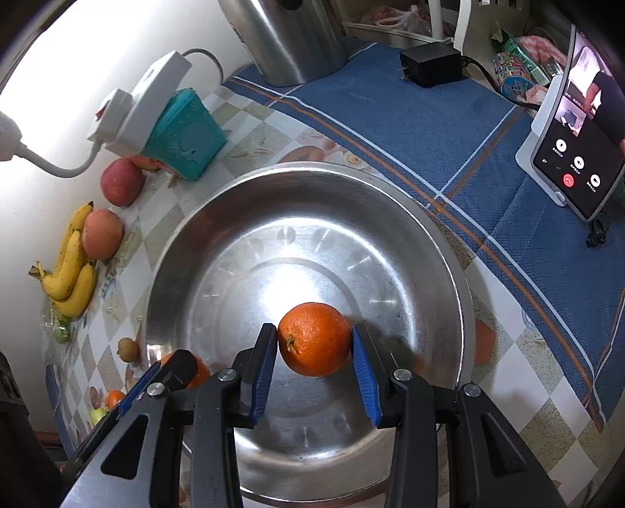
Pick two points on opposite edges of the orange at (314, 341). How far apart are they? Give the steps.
Physical span ≈ 3.9 cm
Endpoints: (314, 302), (314, 376)
Span in pixels = 376 - 302 = 74 px
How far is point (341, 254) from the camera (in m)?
0.163
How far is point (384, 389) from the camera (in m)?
0.073
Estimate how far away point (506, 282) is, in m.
0.122
